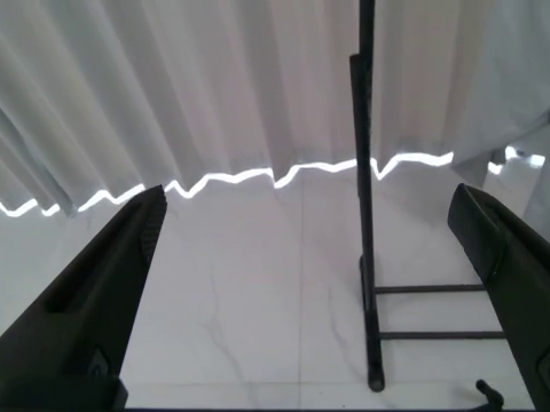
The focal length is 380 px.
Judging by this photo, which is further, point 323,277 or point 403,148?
point 403,148

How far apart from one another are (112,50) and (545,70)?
1.08m

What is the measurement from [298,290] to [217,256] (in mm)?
294

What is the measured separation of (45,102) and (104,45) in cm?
30.0

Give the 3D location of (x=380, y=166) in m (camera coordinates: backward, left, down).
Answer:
(-1.358, -0.383, -0.143)

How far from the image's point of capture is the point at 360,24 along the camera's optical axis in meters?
0.51

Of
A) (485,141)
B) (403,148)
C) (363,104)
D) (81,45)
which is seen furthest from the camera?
(403,148)

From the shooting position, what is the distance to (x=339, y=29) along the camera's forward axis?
1.09 meters

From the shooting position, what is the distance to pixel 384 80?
116.5cm

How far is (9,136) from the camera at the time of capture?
123.1 centimetres

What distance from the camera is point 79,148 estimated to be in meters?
1.32

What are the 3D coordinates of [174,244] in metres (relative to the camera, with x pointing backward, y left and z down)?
(-1.267, 0.341, 0.131)

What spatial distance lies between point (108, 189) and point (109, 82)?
43.7 centimetres

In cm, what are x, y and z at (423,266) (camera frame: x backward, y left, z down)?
(-107.9, -42.9, 17.5)

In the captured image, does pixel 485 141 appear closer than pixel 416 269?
Yes

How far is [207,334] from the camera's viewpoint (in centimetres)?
102.7

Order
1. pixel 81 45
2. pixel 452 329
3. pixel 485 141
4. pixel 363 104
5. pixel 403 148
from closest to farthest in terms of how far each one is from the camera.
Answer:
pixel 363 104, pixel 485 141, pixel 452 329, pixel 81 45, pixel 403 148

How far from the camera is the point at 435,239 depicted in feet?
3.72

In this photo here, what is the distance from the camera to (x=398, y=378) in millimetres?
877

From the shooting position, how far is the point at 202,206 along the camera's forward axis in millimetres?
1367

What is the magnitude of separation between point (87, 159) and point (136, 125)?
0.24 m

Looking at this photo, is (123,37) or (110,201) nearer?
(123,37)

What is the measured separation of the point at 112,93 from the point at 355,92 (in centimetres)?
93.1
